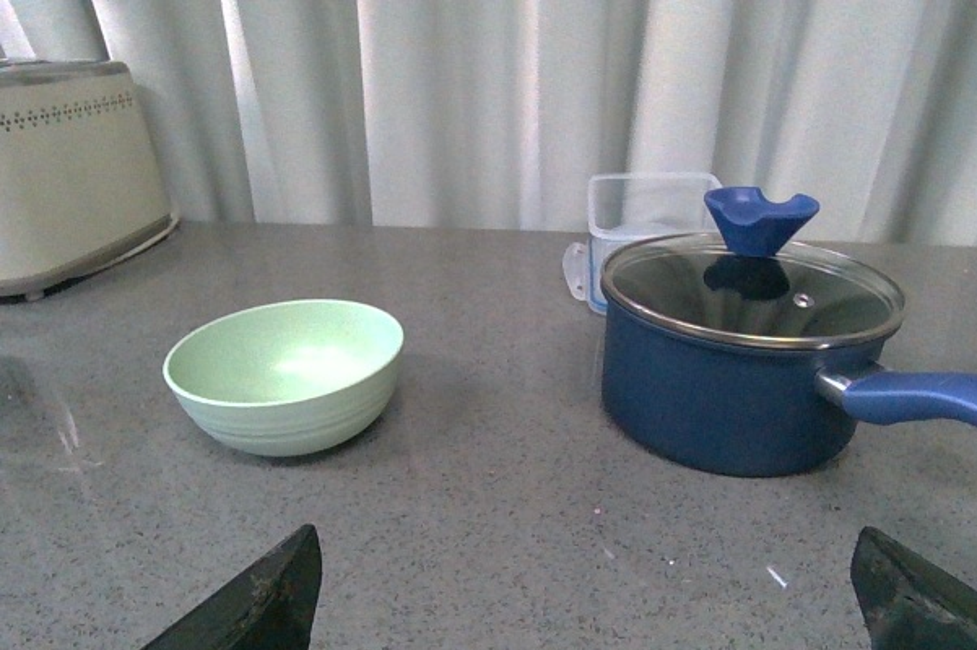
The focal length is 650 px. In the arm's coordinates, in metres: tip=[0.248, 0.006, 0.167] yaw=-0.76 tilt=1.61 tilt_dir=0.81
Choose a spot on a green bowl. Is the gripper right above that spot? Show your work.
Green bowl: at (288, 374)
Going straight down, the gripper lands: below the image
Gap right in the image ≈ -0.172 m
Gap up in the image ≈ 0.319 m
Image right, in the arm's axes = (cos(yaw), sin(yaw)) = (cos(-0.76), sin(-0.76)) = (0.725, -0.689)
Image up, in the arm's axes = (-sin(yaw), cos(yaw)) = (0.689, 0.725)
Move = gap right × image right + gap up × image up = -0.172 × (0.725, -0.689) + 0.319 × (0.689, 0.725) = (0.095, 0.350) m
Target = tip + move = (0.248, 0.006) + (0.095, 0.350) = (0.343, 0.356) m
Length of the move = √(0.095² + 0.350²) = 0.363 m
Lined up (within 0.02 m)? 0.363 ≥ 0.02, so no
